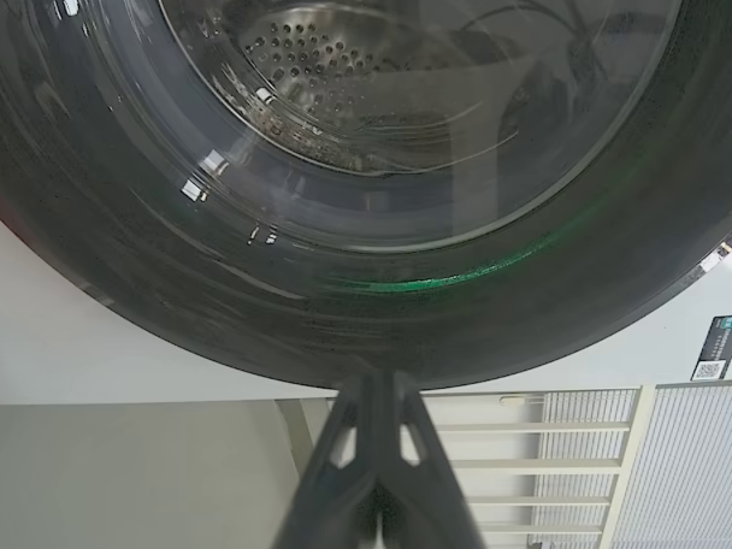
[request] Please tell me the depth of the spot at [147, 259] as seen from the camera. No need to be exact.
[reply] 36 centimeters.
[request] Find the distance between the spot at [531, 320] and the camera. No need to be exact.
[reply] 37 centimeters.
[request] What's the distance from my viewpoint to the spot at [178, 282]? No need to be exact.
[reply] 37 centimeters.
